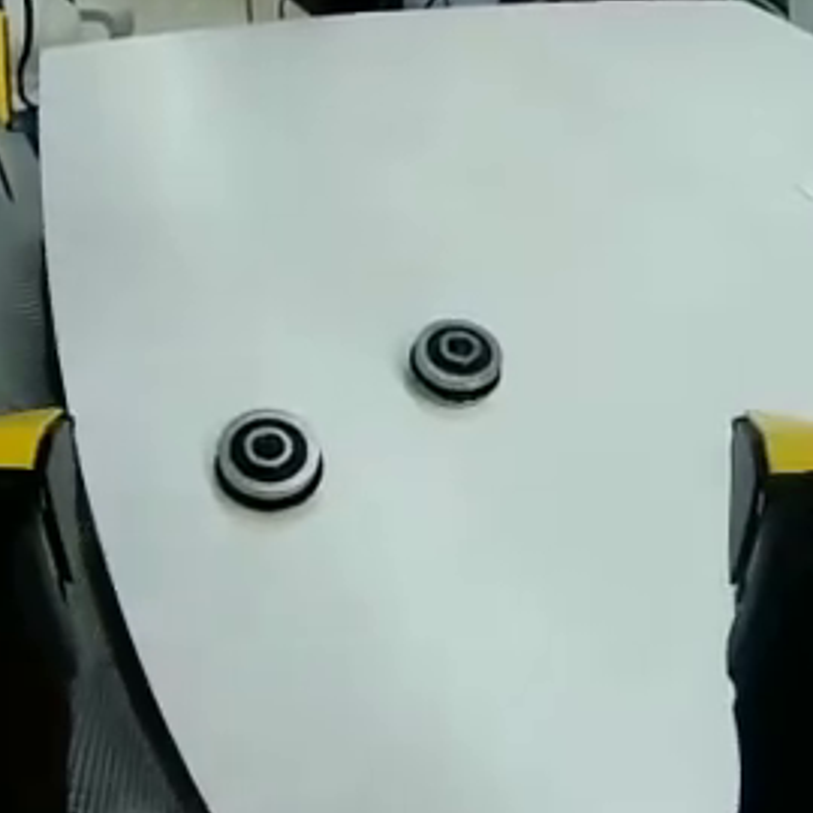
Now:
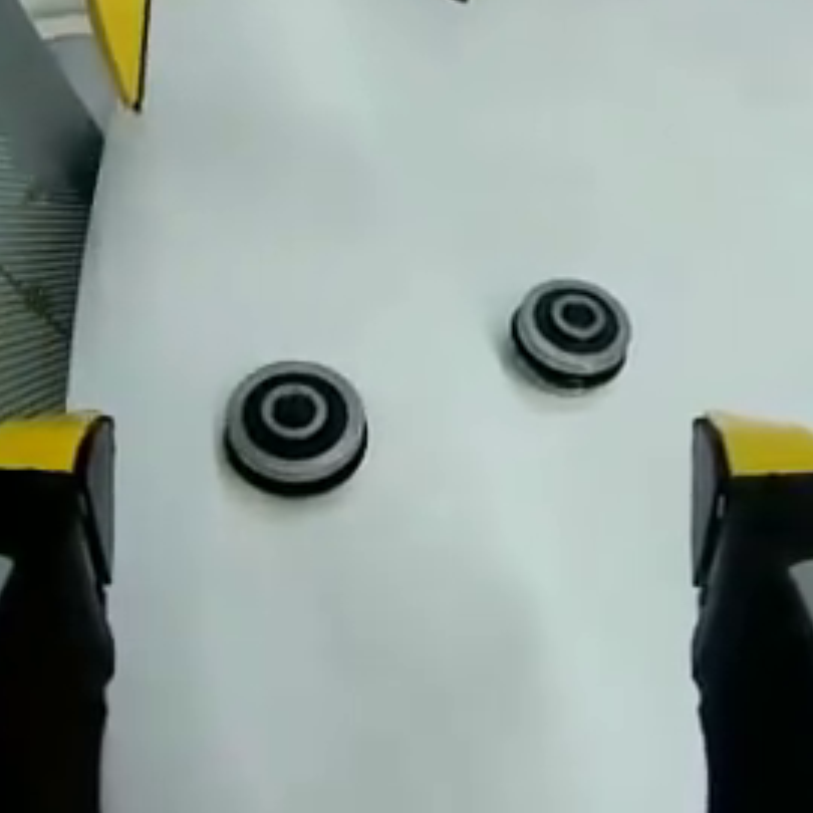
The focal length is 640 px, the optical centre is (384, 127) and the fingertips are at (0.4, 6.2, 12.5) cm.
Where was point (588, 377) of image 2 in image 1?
[473, 392]
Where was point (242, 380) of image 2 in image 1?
[225, 427]
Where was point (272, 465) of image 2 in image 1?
[256, 487]
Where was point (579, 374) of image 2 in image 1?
[466, 391]
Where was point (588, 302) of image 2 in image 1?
[467, 336]
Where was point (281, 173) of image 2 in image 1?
[175, 243]
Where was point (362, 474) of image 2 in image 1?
[324, 488]
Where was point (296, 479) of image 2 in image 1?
[275, 497]
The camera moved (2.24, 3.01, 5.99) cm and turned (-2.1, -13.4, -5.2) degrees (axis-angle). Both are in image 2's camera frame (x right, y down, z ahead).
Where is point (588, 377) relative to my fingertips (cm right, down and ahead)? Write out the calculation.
Match in image 1: (473, 392)
Lens distortion: too large to triangulate
Depth by eye ≈ 19.6 cm
Right of the camera ≈ 6.9 cm
Down from the camera ≈ 8.4 cm
Offset = (right, down, depth) − fingertips = (6.9, 8.4, 19.6) − (0.4, 6.2, 12.5) = (6.5, 2.2, 7.1) cm
Between the fingers? no
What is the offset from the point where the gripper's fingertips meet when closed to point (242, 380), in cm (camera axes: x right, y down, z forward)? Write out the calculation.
Match in image 1: (225, 427)
Lens distortion: too large to triangulate
Depth by eye ≈ 18.1 cm
Right of the camera ≈ -4.3 cm
Down from the camera ≈ 7.7 cm
Offset = (right, down, depth) − fingertips = (-4.3, 7.7, 18.1) − (0.4, 6.2, 12.5) = (-4.7, 1.5, 5.6) cm
Between the fingers? no
